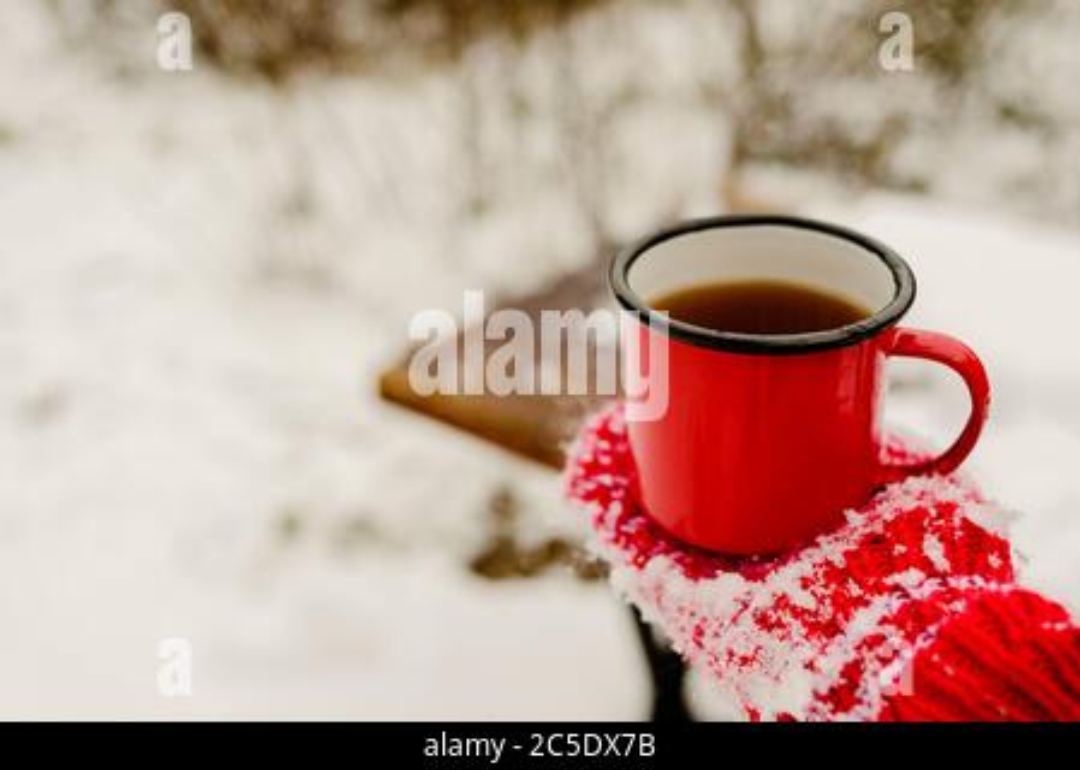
1. Along the viewing direction, how far away is the red knitted mitten at [804, 595], in metres?
Around 0.453 meters.
2. Tell me how far into the scene the red enamel mug at [770, 391] sits, measured from the camera. (in metres)
Around 0.428 meters.
3. Please give distance of the red knitted mitten at [804, 595] from the red enamel mug at [770, 391]. (in metres)
Around 0.065 meters.
